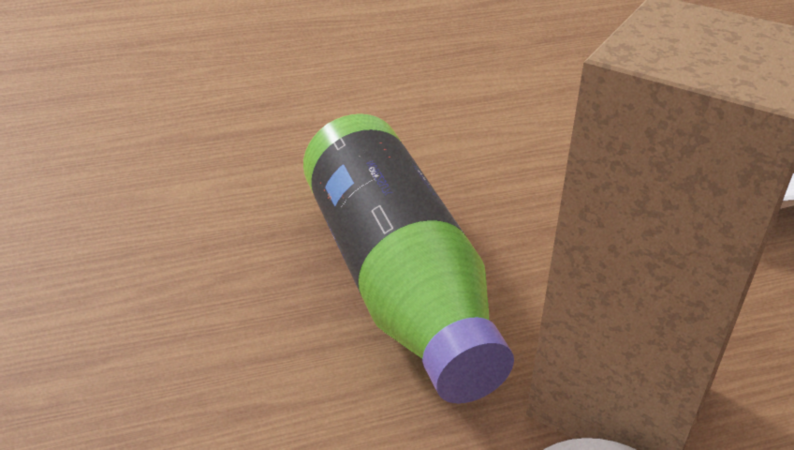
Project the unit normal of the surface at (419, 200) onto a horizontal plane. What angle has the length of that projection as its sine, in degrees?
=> approximately 17 deg
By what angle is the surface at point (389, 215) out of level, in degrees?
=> approximately 18 deg
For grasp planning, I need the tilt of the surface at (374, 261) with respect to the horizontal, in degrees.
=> approximately 53 deg
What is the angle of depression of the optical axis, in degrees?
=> approximately 39 deg
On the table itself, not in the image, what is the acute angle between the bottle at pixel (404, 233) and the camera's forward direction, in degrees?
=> approximately 20 deg
